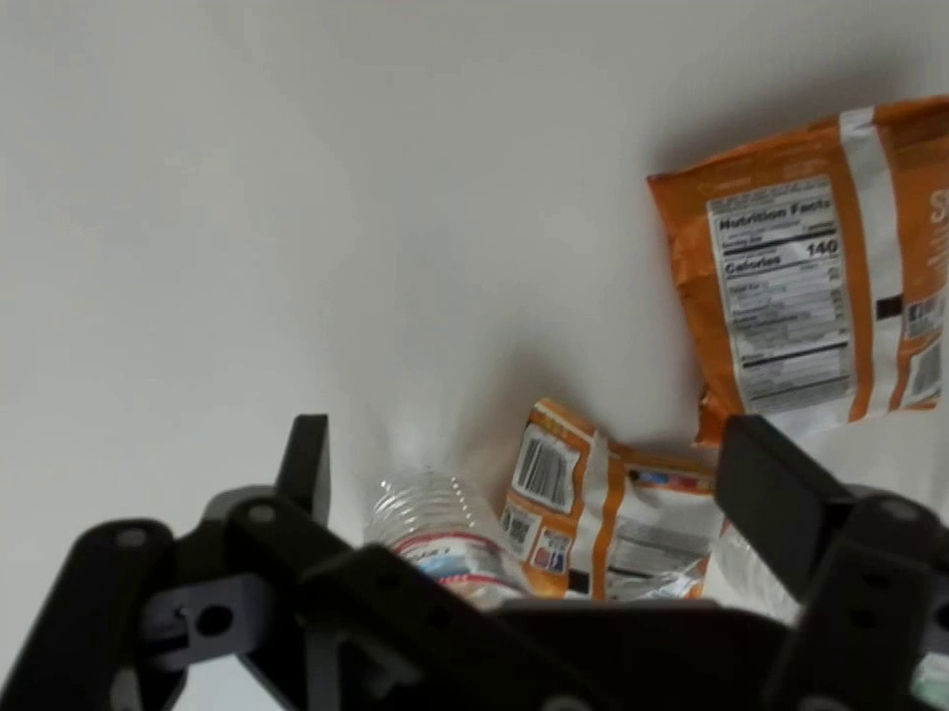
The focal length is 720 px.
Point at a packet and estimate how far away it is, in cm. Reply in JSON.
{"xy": [810, 215], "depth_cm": 32.6}
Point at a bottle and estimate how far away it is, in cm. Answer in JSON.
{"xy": [432, 519], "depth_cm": 28.1}
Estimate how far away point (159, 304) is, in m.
0.344
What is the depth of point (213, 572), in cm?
11.1
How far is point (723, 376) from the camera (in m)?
0.342
